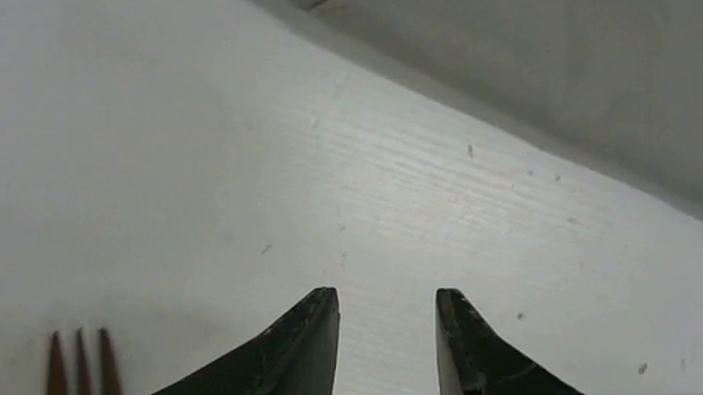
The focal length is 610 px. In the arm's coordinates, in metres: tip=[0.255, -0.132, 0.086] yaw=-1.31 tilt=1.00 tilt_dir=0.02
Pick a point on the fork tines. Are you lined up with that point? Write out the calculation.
Fork tines: pixel (81, 377)
Where the gripper would land if it went straight down: (325, 292)
Offset right in the image ≈ -0.082 m
Offset up in the image ≈ -0.027 m
Image right, in the arm's axes = (cos(yaw), sin(yaw)) = (cos(-1.31), sin(-1.31)) = (0.258, -0.966)
Image up, in the arm's axes = (-sin(yaw), cos(yaw)) = (0.966, 0.258)
Move = offset right × image right + offset up × image up = -0.082 × (0.258, -0.966) + (-0.027) × (0.966, 0.258) = (-0.047, 0.072) m
Target = tip + move = (0.255, -0.132) + (-0.047, 0.072) = (0.208, -0.060) m
Length of the move = √((-0.047)² + 0.072²) = 0.086 m
Lined up (within 0.02 m)? 0.086 ≥ 0.02, so no
